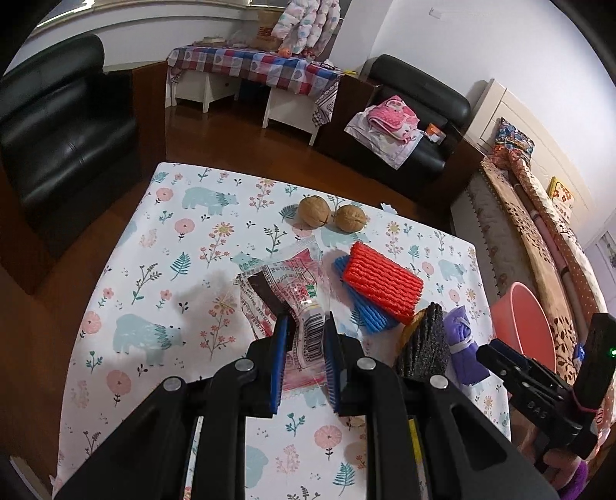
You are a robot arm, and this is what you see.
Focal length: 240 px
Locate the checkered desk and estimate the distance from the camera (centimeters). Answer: [253, 66], 107 cm
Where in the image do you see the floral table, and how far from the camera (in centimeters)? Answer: [161, 246], 21 cm
